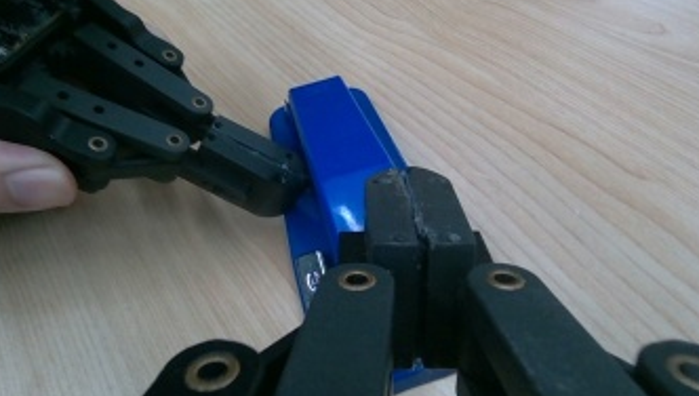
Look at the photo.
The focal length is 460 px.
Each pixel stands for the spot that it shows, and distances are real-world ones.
Distance from the spot at pixel <278, 295> to the spot at pixel <83, 62>? Use a full sentence.

Between the spot at pixel <83, 62> and the spot at pixel <278, 295>, the distance is 0.107 m.

Work out how far the spot at pixel <554, 325> is from the spot at pixel <22, 394>. Use a full sentence.

The 3D distance between the spot at pixel <554, 325> and the spot at pixel <22, 394> comes to 0.182 m.

How far is the spot at pixel <201, 201> to the spot at pixel <474, 161>? Use a full sentence.

The segment joining the spot at pixel <201, 201> and the spot at pixel <474, 161> has a length of 0.121 m.

